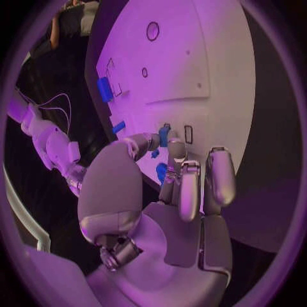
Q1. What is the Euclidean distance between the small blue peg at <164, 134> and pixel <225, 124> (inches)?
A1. Around 3.3 in, point to point.

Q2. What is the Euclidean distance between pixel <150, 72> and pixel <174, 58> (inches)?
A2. Around 1.6 in, point to point.

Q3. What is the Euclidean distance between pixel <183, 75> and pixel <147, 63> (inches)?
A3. Around 2.3 in, point to point.

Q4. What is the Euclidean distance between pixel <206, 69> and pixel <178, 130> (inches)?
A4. Around 3.0 in, point to point.

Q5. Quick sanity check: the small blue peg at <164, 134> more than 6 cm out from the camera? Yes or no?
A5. yes

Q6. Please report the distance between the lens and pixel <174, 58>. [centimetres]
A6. Roughly 7.5 cm.

